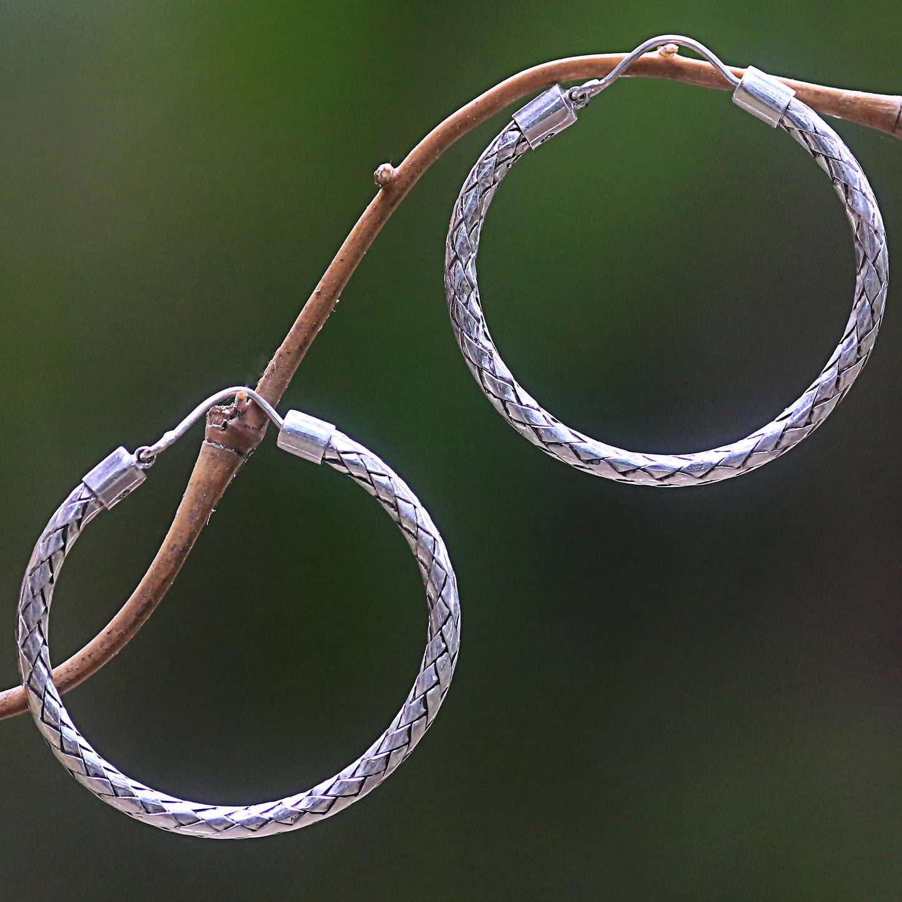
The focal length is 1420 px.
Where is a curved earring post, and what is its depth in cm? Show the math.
Pixel: (640, 50)
Edges: (570, 90), (709, 50)
Size in the image = √((709 − 570)² + (90 − 50)²) = 145 px
True size ≈ 1.3 cm
Distance from the camera = focal length × true size ÷ size in the image = 1420 × 1.3 ÷ 145 = 12.7 cm
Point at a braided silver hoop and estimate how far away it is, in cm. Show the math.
Pixel: (654, 464)
Edges: (452, 309), (885, 259)
Size in the image = √((885 − 452)² + (309 − 259)²) = 436 px
True size ≈ 4.0 cm
Distance from the camera = focal length × true size ÷ size in the image = 1420 × 4.0 ÷ 436 = 13.0 cm
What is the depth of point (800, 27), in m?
0.174
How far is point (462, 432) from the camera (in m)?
0.180
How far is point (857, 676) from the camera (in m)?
0.173
